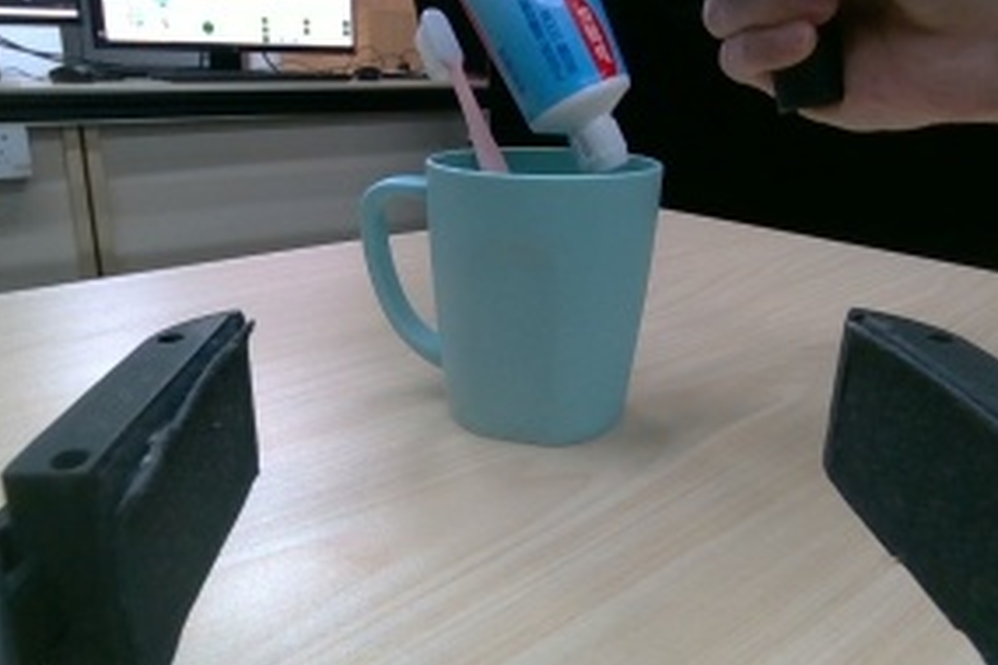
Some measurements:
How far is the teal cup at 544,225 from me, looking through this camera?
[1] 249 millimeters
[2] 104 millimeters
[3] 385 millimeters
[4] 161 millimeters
[1] 249 millimeters
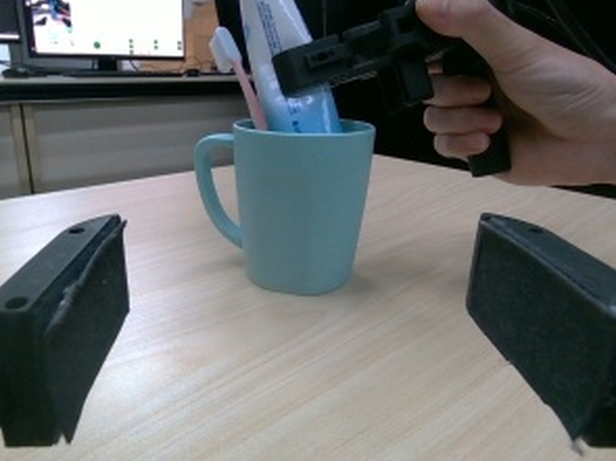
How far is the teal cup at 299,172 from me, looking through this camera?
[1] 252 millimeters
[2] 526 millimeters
[1] 252 millimeters
